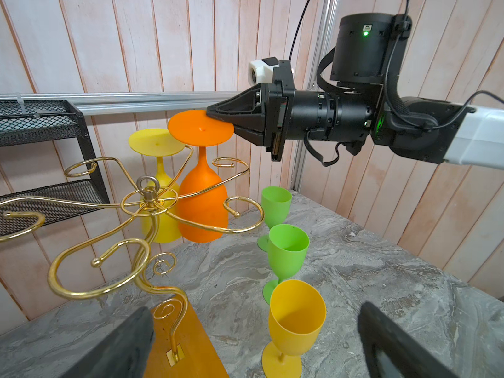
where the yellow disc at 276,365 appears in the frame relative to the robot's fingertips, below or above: below
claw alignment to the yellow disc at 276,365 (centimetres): 3.8 right and 34.5 down
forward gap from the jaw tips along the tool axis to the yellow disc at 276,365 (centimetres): 14.8
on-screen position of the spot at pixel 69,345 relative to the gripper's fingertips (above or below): below
